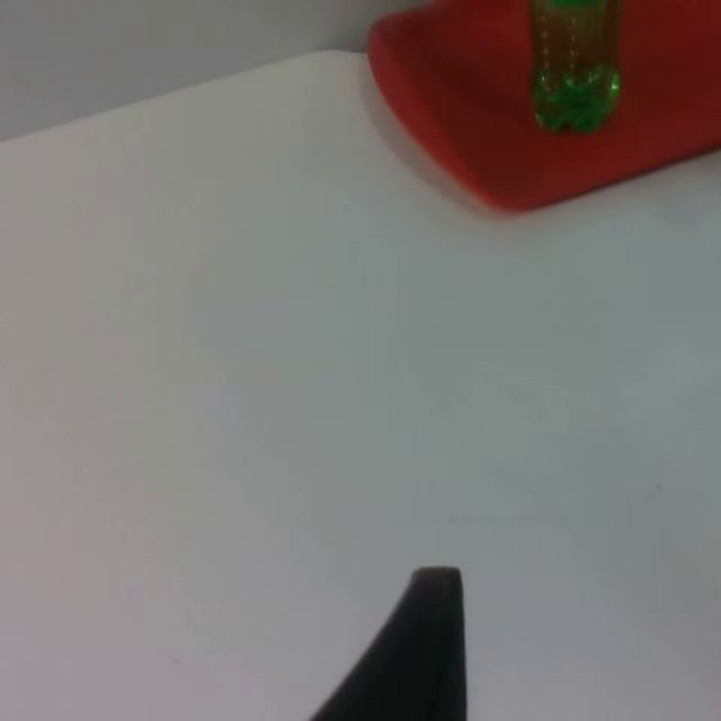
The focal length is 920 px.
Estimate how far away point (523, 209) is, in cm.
59.8
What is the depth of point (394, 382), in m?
0.518
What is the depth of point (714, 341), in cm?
52.5
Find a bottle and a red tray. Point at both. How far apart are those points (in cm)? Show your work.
Bottle: pixel (576, 78), depth ≈ 61.7 cm
Red tray: pixel (702, 60), depth ≈ 69.7 cm
Difference across the image ≈ 10.9 cm
Depth difference = 69.7 − 61.7 = 8.0 cm
Distance = √(difference across the image² + depth difference²) = √(10.9² + 8.0²) = 13.5 cm
